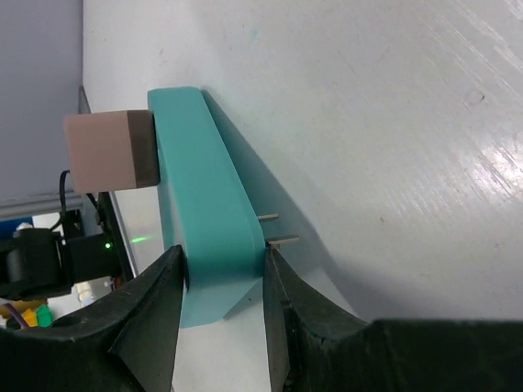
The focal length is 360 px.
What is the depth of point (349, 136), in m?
0.126
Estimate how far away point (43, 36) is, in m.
0.521
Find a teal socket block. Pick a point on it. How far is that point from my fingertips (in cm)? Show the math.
Where the fingertips would meet: pixel (223, 253), depth ≈ 14.9 cm
Teal socket block: pixel (207, 217), depth ≈ 14.1 cm
Ahead = object depth - fingertip depth = 14.1 - 14.9 = -0.8 cm
Right of the fingertips ≈ -0.6 cm
Down from the fingertips ≈ -1.5 cm
Straight-line distance = √(ahead² + right² + down²) = √((-0.8)² + (-0.6)² + (-1.5)²) = 1.8 cm
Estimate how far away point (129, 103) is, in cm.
36.8
